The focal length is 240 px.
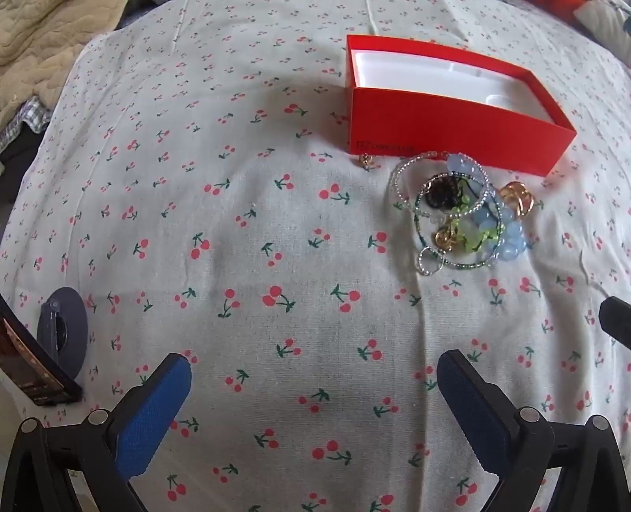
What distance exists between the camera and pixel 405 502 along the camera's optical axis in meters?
0.104

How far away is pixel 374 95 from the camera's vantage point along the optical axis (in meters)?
0.149

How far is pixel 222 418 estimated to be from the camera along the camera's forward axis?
0.129 meters

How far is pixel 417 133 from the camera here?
0.173 m

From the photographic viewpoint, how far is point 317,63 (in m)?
0.245

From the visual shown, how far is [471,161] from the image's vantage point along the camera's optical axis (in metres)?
0.168

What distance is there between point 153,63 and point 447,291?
0.483 metres

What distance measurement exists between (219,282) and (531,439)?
0.165 meters

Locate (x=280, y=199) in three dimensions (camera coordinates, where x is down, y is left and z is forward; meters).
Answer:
(-0.042, 0.022, 0.181)

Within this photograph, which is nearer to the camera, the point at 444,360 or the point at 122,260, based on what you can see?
the point at 444,360

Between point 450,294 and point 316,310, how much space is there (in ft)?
0.250

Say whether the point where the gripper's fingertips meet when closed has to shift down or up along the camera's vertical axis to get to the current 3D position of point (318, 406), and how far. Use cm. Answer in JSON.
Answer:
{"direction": "down", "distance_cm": 3.4}

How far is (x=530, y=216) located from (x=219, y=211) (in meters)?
0.224

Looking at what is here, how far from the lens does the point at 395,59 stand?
0.189 meters

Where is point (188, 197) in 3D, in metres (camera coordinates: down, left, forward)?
(-0.047, 0.091, 0.188)

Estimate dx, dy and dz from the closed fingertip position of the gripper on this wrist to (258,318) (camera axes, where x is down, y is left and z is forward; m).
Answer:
(-0.006, 0.031, 0.022)

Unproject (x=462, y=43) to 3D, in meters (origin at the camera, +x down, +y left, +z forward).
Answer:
(-0.285, -0.188, 0.254)

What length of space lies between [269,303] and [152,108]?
260mm

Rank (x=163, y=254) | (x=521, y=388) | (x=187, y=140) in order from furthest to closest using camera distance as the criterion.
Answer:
(x=187, y=140) → (x=163, y=254) → (x=521, y=388)

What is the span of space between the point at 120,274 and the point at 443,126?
0.246 metres

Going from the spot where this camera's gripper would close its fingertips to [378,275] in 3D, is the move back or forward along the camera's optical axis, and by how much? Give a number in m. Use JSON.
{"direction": "forward", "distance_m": 0.028}

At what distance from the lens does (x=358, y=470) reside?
0.375 feet

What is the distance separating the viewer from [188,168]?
199 millimetres

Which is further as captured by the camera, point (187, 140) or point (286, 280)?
point (187, 140)

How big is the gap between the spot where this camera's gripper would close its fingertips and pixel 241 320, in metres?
0.047

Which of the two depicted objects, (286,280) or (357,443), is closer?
(357,443)

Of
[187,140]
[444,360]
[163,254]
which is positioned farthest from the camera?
[187,140]
